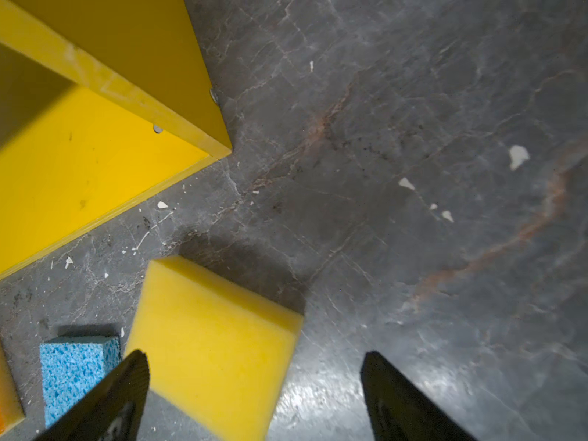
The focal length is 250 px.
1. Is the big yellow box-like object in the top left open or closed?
The side facing the camera is open.
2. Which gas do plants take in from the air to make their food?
Carbon dioxide
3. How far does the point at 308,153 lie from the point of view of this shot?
That's 6.1 in.
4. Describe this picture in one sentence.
Two dark gripper tips reach in above a dark, marbled surface where sponge-like blocks lie near a yellow box-like object.
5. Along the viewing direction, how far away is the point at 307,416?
Close to 6.0 in.
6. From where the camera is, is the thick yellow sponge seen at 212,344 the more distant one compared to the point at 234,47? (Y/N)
N.
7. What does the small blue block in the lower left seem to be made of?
It seems to be made of porous sponge.
